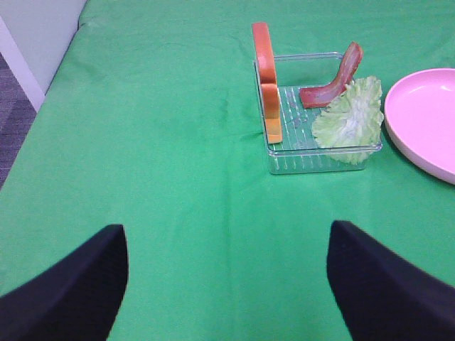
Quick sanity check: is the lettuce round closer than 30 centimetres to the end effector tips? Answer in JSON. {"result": false}
